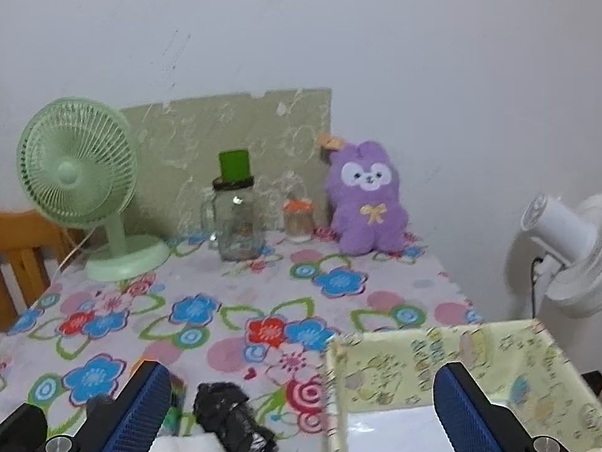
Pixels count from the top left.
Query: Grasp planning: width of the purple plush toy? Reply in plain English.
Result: The real-world width of the purple plush toy is close to 12.1 cm.
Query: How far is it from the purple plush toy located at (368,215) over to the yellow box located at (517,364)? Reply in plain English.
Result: The real-world distance between the purple plush toy located at (368,215) and the yellow box located at (517,364) is approximately 39.0 cm.
